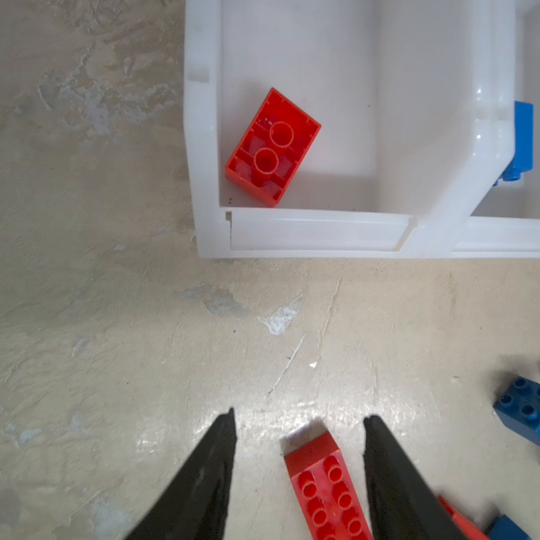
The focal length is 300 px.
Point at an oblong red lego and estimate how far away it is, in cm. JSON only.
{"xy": [328, 486], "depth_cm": 17.2}
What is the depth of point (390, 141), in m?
0.18
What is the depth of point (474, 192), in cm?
13.7
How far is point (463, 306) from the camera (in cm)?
21.2
